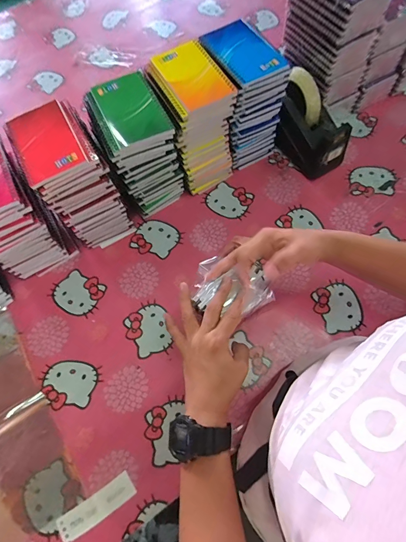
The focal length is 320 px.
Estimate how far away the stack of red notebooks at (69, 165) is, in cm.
52.0
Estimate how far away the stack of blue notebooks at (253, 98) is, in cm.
56.8
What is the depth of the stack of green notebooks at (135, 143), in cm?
53.6
